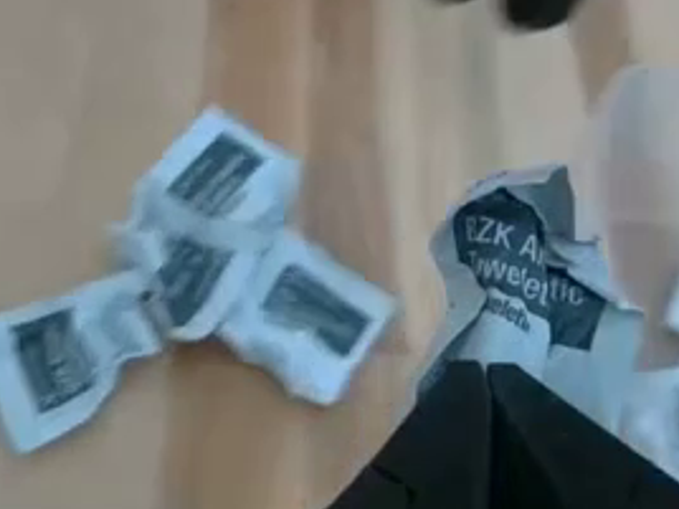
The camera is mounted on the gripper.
### Next: the point at (133,77) or the packet at (520,272), which is closer to the camera? Format: JSON
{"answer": "packet at (520,272)"}

### camera distance: the point at (92,325) less than the point at (457,368)? Format: JSON
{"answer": false}

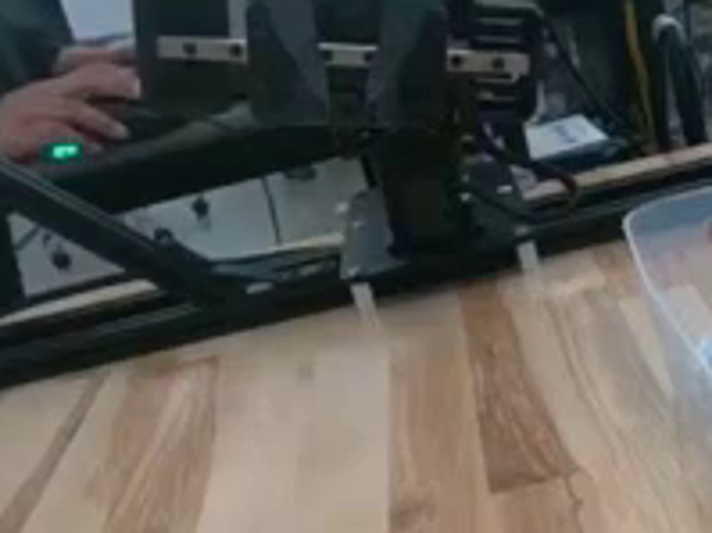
### Next: the point at (706,488) or the point at (431,44), which is closer to the camera? Format: JSON
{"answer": "point at (706,488)"}

### camera distance: the point at (30,366) less than the point at (463,445)? Format: JSON
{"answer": false}

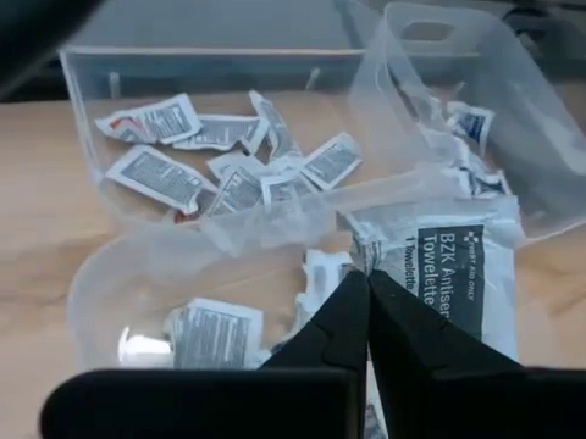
### Next: the point at (380,305) or the point at (77,305), which is closer to the camera? Format: JSON
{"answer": "point at (380,305)"}

### camera distance: the point at (573,378) less than the point at (211,93)? Format: JSON
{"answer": true}

